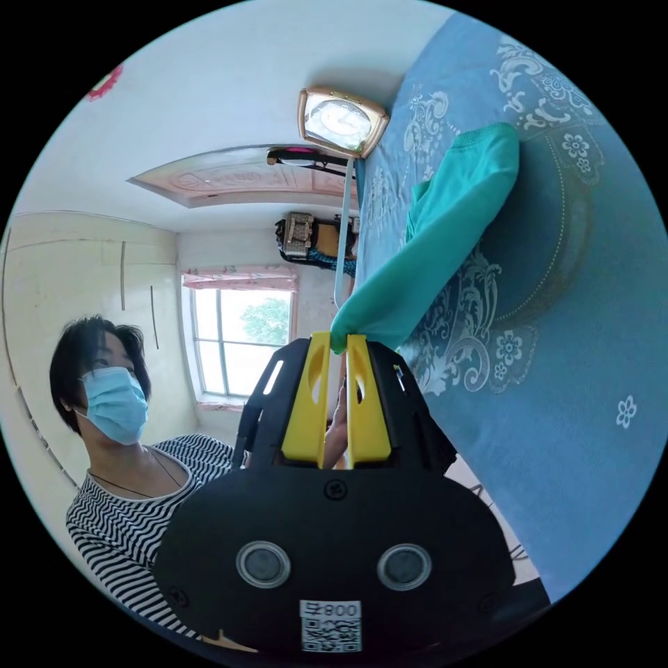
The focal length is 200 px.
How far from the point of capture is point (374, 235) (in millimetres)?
923

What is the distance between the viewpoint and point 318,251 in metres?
3.010

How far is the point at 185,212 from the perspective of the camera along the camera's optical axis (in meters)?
2.213

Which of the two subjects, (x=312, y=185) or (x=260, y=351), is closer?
(x=312, y=185)

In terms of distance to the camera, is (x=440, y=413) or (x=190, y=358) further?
(x=190, y=358)

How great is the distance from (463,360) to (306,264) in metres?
3.427

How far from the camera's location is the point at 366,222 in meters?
1.050

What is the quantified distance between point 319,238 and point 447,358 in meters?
3.131

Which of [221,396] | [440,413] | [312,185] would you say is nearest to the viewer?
[440,413]

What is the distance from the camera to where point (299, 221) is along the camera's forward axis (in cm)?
269.5

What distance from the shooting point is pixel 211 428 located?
4.738 meters

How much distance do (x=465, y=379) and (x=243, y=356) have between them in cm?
515.0

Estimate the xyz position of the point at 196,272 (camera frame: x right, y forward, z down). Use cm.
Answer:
(-316.9, 358.4, -150.7)

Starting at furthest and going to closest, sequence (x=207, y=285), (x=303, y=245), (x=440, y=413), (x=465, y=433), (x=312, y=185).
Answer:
1. (x=207, y=285)
2. (x=303, y=245)
3. (x=312, y=185)
4. (x=440, y=413)
5. (x=465, y=433)

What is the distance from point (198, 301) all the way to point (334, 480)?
5.445 meters

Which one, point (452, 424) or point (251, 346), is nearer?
point (452, 424)

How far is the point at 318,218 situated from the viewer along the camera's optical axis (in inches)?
113.57

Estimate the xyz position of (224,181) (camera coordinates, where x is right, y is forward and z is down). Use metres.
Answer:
(-1.353, 1.646, -1.895)

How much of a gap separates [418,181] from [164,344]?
5.208 meters

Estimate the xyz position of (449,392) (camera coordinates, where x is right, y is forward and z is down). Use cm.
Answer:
(22.9, 35.1, 10.8)

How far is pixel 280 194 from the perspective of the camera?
2.226 m

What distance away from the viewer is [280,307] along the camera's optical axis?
429.7 centimetres

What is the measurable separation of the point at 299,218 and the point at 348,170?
6.223ft
